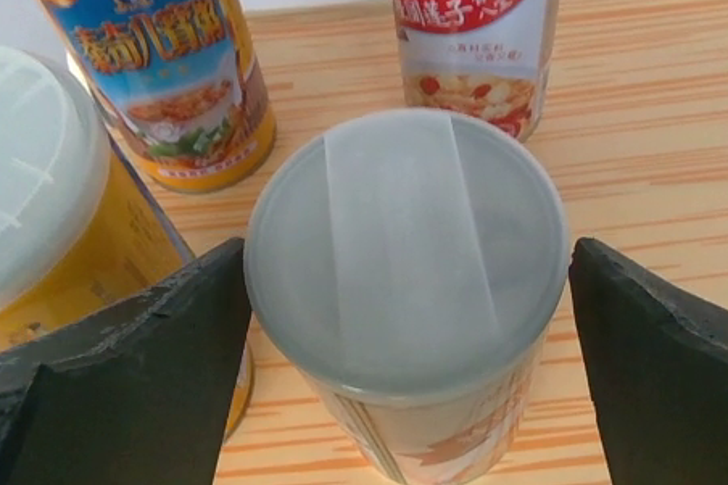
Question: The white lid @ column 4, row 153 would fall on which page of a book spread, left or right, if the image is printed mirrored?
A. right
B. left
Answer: A

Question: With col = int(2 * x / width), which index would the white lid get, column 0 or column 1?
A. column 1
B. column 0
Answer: B

